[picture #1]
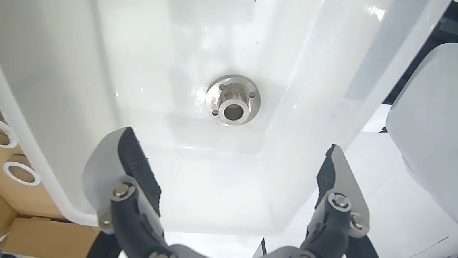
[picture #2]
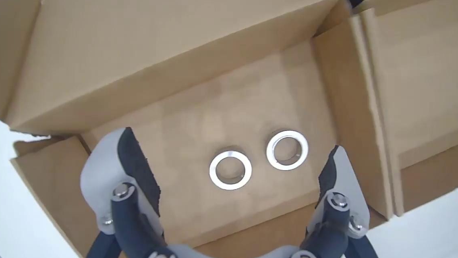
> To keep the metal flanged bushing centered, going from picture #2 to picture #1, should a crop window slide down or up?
up
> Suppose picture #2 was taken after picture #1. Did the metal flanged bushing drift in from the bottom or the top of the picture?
the top
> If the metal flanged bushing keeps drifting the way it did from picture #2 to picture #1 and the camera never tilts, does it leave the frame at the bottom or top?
top
